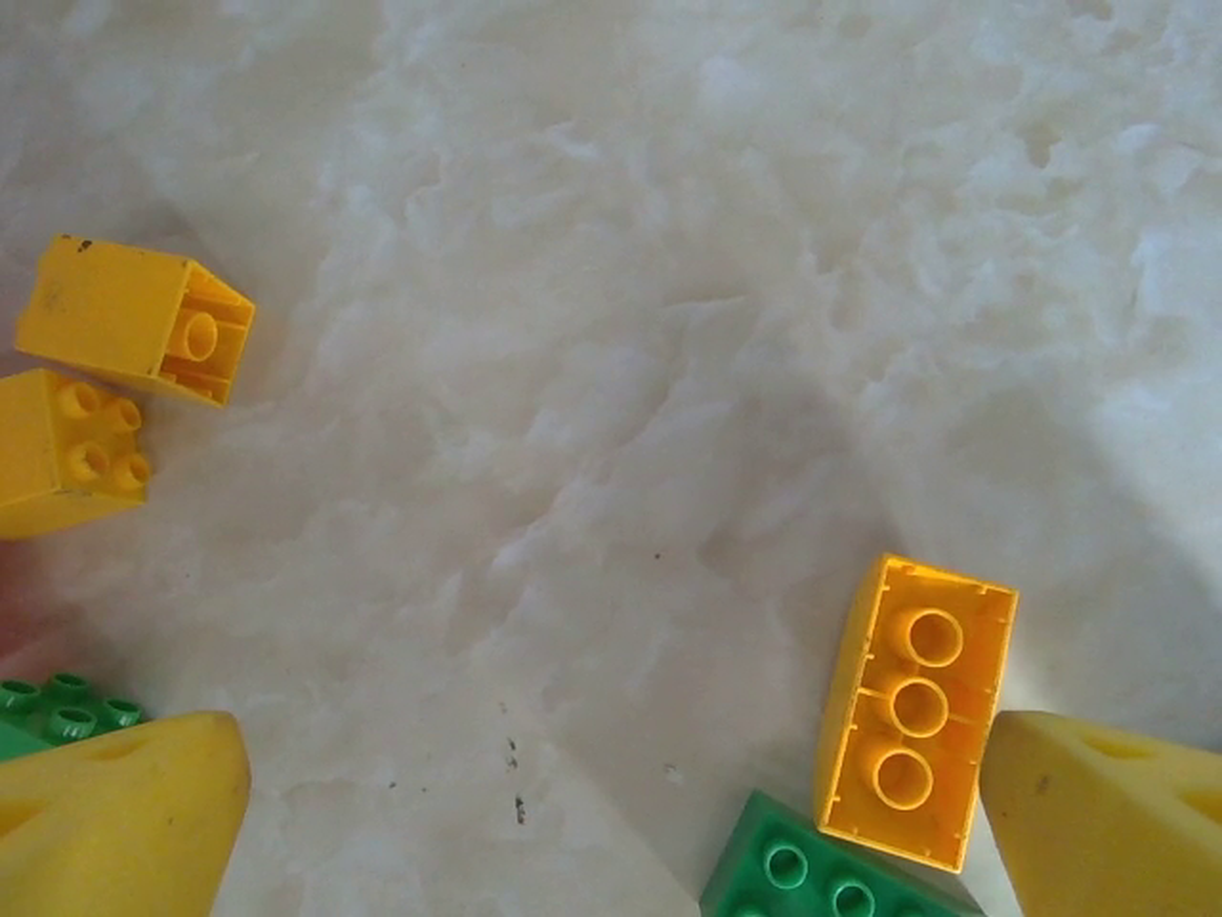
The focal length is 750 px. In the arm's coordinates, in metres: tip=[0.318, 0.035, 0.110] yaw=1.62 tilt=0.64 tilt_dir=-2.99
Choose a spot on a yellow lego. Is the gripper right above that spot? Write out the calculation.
Yellow lego: pixel (134, 316)
Going straight down, the gripper lands at: (643, 677)
Offset right in the image ≈ -0.123 m
Offset up in the image ≈ 0.088 m
Image right, in the arm's axes = (cos(yaw), sin(yaw)) = (cos(1.62), sin(1.62)) = (-0.049, 0.999)
Image up, in the arm's axes = (-sin(yaw), cos(yaw)) = (-0.999, -0.049)
Move = offset right × image right + offset up × image up = -0.123 × (-0.049, 0.999) + 0.088 × (-0.999, -0.049) = (-0.082, -0.127) m
Goal = tip + move = (0.318, 0.035) + (-0.082, -0.127) = (0.236, -0.092) m
Distance to move = √((-0.082)² + (-0.127)²) = 0.151 m
Lined up (within 0.02 m)? 0.151 ≥ 0.02, so no
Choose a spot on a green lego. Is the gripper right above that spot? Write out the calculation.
Green lego: pixel (778, 868)
Going straight down, the gripper lands at: (643, 677)
Offset right in the image ≈ 0.030 m
Offset up in the image ≈ -0.040 m
Image right, in the arm's axes = (cos(yaw), sin(yaw)) = (cos(1.62), sin(1.62)) = (-0.049, 0.999)
Image up, in the arm's axes = (-sin(yaw), cos(yaw)) = (-0.999, -0.049)
Move = offset right × image right + offset up × image up = 0.030 × (-0.049, 0.999) + (-0.040) × (-0.999, -0.049) = (0.038, 0.032) m
Goal = tip + move = (0.318, 0.035) + (0.038, 0.032) = (0.356, 0.067) m
Distance to move = √(0.038² + 0.032²) = 0.050 m
Lined up (within 0.02 m)? 0.050 ≥ 0.02, so no
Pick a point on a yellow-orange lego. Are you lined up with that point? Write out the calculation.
Yellow-orange lego: pixel (927, 631)
Going straight down, the gripper lands at: (643, 677)
Offset right in the image ≈ 0.068 m
Offset up in the image ≈ 0.012 m
Image right, in the arm's axes = (cos(yaw), sin(yaw)) = (cos(1.62), sin(1.62)) = (-0.049, 0.999)
Image up, in the arm's axes = (-sin(yaw), cos(yaw)) = (-0.999, -0.049)
Move = offset right × image right + offset up × image up = 0.068 × (-0.049, 0.999) + 0.012 × (-0.999, -0.049) = (-0.015, 0.067) m
Goal = tip + move = (0.318, 0.035) + (-0.015, 0.067) = (0.303, 0.102) m
Distance to move = √((-0.015)² + 0.067²) = 0.069 m
Lined up (within 0.02 m)? 0.069 ≥ 0.02, so no
